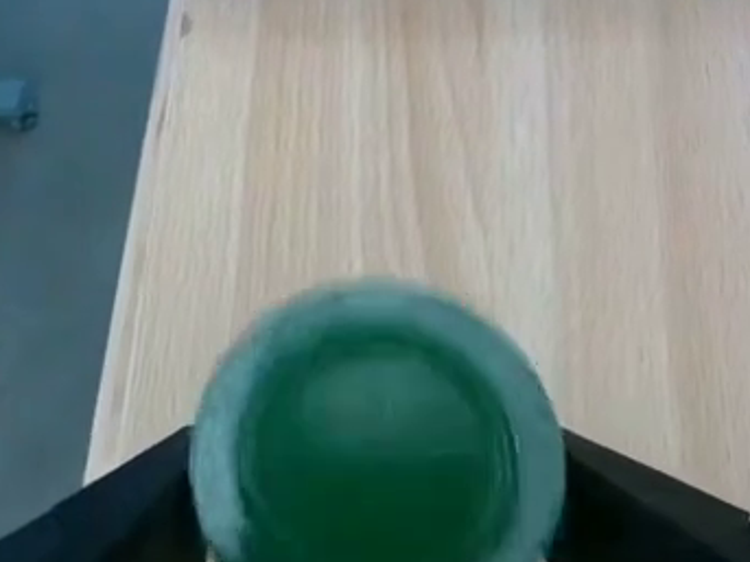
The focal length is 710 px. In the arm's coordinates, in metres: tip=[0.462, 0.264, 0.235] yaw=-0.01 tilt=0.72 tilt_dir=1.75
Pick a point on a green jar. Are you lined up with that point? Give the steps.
Green jar: pixel (381, 460)
Spot straight below the gripper: (362, 468)
Gap right in the image ≈ 0.004 m
Gap up in the image ≈ -0.005 m
Image right, in the arm's axes = (cos(yaw), sin(yaw)) = (cos(-0.01), sin(-0.01)) = (1.000, -0.010)
Image up, in the arm's axes = (-sin(yaw), cos(yaw)) = (0.010, 1.000)
Move = gap right * image right + gap up * image up = 0.004 * (1.000, -0.010) + (-0.005) * (0.010, 1.000) = (0.004, -0.005) m
Goal = tip + move = (0.462, 0.264) + (0.004, -0.005) = (0.466, 0.259) m
Distance to move = sqrt(0.004^2 + (-0.005)^2) = 0.006 m
Lined up (within 0.02 m)? 0.006 < 0.02, so yes
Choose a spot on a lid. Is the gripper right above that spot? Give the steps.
Lid: pixel (245, 490)
Spot straight below the gripper: (362, 468)
Gap right in the image ≈ -0.012 m
Gap up in the image ≈ -0.008 m
Image right, in the arm's axes = (cos(yaw), sin(yaw)) = (cos(-0.01), sin(-0.01)) = (1.000, -0.010)
Image up, in the arm's axes = (-sin(yaw), cos(yaw)) = (0.010, 1.000)
Move = gap right * image right + gap up * image up = -0.012 * (1.000, -0.010) + (-0.008) * (0.010, 1.000) = (-0.012, -0.008) m
Goal = tip + move = (0.462, 0.264) + (-0.012, -0.008) = (0.450, 0.256) m
Distance to move = sqrt((-0.012)^2 + (-0.008)^2) = 0.014 m
Lined up (within 0.02 m)? 0.014 < 0.02, so yes
